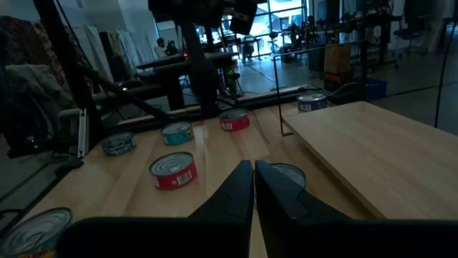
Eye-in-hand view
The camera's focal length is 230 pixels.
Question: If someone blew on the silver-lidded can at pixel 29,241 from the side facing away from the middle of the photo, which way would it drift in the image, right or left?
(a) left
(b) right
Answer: (b)

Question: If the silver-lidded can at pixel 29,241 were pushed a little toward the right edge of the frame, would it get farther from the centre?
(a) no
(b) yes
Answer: (a)

